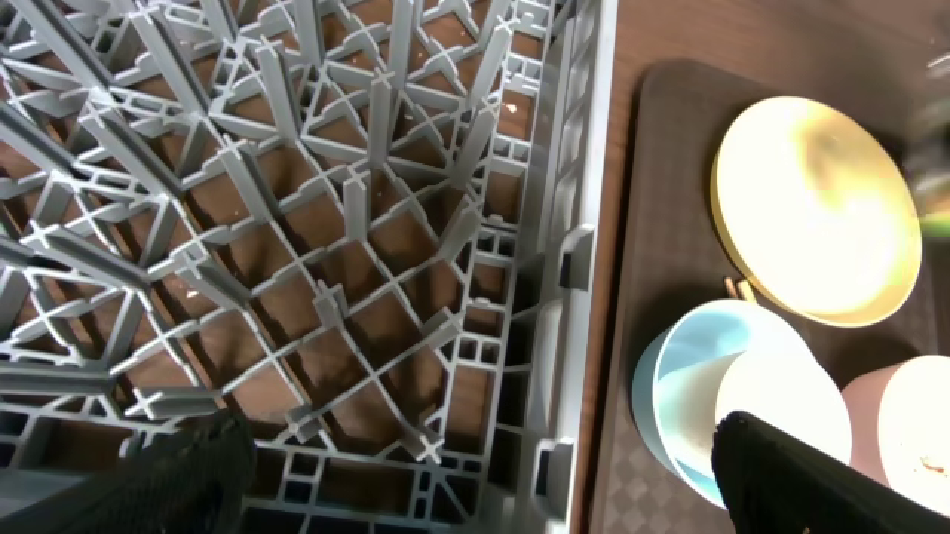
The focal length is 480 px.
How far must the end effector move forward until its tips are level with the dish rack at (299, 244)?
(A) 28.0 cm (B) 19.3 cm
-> B
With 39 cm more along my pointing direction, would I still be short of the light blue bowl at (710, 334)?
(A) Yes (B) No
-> B
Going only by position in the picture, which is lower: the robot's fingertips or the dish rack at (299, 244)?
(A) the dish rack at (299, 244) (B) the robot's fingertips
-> B
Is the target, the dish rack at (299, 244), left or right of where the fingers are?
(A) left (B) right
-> A
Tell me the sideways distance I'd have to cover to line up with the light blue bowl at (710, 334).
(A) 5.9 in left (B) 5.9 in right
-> B
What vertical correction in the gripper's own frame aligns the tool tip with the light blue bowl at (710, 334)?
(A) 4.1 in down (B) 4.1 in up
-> A
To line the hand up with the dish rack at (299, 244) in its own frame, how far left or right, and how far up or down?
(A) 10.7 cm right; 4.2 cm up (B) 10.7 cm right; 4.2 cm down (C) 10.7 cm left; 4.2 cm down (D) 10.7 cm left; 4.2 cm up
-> C
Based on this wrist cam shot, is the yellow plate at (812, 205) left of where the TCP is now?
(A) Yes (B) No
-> B
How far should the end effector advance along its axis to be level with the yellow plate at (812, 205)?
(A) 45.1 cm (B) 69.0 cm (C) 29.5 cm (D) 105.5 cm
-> C
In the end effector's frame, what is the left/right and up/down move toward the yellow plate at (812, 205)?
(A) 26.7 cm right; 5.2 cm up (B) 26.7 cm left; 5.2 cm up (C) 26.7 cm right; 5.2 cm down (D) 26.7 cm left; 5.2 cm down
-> C
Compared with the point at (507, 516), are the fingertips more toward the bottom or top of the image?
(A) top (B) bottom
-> A
